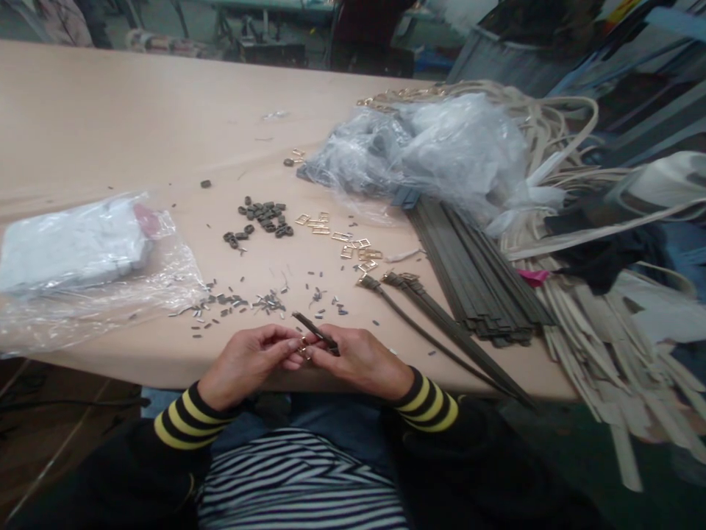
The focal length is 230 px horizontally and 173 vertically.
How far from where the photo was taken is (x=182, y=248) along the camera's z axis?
309 millimetres

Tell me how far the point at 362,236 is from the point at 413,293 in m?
0.15

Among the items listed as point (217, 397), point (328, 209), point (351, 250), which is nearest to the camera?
point (217, 397)

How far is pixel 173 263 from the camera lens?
29.2cm

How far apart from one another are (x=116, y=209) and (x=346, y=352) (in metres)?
0.41

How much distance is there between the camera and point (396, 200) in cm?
45.7

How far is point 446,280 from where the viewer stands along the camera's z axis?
389mm

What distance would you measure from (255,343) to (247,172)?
446 millimetres

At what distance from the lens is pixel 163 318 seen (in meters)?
0.25

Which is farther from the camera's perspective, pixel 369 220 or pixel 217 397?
pixel 369 220

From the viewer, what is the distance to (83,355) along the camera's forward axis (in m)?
0.21

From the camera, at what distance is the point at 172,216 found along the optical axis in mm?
339

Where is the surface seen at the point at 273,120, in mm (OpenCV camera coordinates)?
(-208, -502, 590)

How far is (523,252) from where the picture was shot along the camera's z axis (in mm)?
410

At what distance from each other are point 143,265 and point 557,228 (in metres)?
0.59

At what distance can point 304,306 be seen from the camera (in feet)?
1.03

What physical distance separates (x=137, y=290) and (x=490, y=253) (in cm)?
51.7

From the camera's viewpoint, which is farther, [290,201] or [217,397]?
[290,201]

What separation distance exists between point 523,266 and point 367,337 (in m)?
0.30

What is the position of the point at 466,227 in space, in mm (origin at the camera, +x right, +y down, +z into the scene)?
(179, -82, 444)

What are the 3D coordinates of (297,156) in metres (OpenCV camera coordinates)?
(-0.125, -0.325, 0.517)

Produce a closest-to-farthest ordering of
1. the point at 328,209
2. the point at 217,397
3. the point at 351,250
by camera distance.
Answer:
1. the point at 217,397
2. the point at 351,250
3. the point at 328,209
